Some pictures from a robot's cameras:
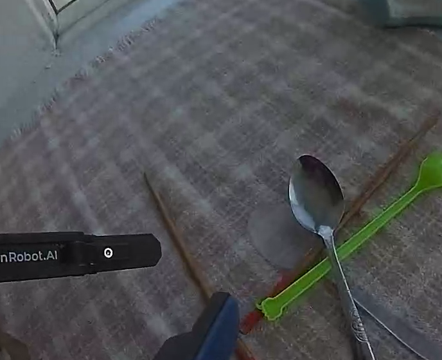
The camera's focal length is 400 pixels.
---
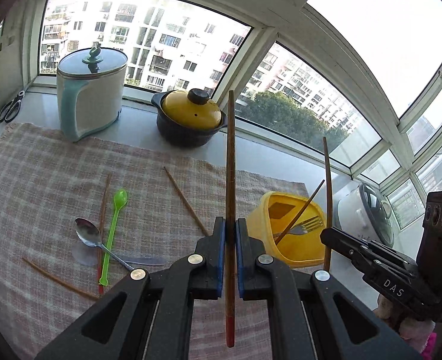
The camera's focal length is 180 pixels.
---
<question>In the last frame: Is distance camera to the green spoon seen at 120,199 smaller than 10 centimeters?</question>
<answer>no</answer>
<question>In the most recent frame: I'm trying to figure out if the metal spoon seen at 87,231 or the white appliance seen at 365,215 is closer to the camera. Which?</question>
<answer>the metal spoon</answer>
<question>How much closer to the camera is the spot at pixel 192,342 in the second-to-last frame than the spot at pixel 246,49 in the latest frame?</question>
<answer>27.7 centimeters</answer>
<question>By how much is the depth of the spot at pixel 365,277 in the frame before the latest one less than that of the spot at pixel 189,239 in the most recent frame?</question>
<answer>8.8 centimeters</answer>
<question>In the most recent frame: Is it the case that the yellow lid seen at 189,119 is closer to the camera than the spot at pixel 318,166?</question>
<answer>yes</answer>
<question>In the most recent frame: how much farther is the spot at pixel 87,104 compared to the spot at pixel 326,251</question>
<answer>10.0 centimeters</answer>
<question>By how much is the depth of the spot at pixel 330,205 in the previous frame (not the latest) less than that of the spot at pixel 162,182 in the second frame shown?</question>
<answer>11.3 centimeters</answer>
